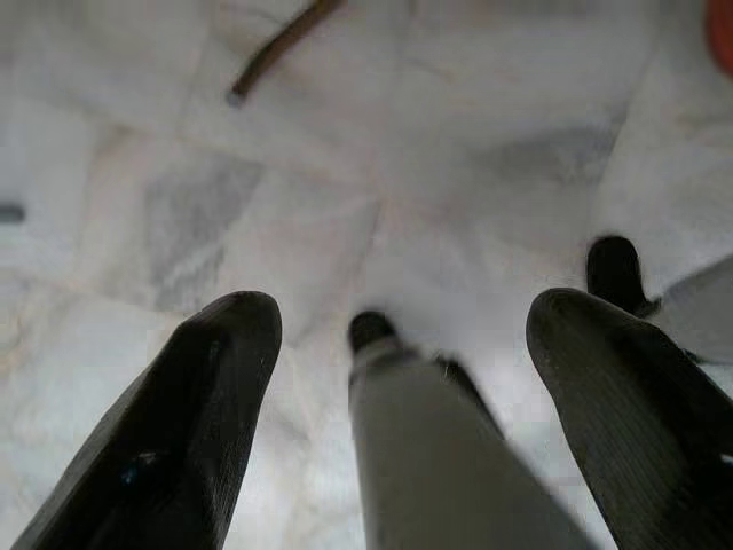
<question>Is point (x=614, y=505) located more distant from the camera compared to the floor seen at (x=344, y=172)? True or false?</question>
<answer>False</answer>
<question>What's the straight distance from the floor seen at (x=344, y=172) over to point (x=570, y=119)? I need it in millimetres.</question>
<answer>Looks like 321 millimetres.</answer>
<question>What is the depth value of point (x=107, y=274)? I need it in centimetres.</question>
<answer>Around 67.1 centimetres.</answer>
